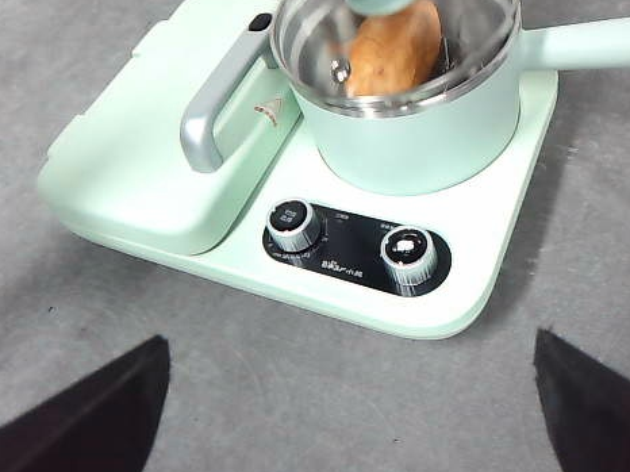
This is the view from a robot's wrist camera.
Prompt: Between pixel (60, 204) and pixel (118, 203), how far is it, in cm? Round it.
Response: 6 cm

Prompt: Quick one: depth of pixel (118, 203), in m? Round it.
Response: 0.44 m

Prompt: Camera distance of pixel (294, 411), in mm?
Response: 409 mm

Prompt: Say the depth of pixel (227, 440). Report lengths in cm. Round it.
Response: 41 cm

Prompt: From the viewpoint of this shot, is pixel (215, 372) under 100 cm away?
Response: yes

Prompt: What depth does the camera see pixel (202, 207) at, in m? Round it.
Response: 0.42 m

